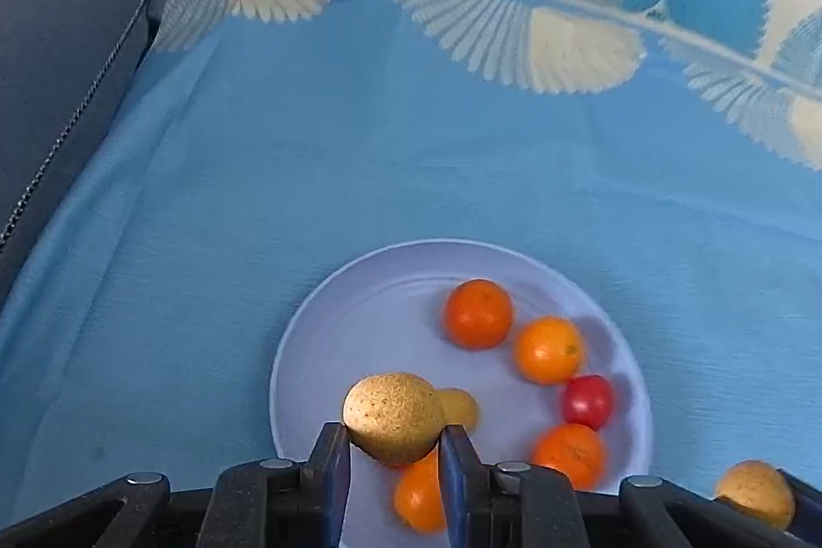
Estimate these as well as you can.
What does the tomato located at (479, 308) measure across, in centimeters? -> 4 cm.
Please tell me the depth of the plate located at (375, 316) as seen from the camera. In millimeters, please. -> 325 mm.
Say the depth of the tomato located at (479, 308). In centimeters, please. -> 32 cm.
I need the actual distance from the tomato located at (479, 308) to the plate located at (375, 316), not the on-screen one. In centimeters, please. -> 6 cm.
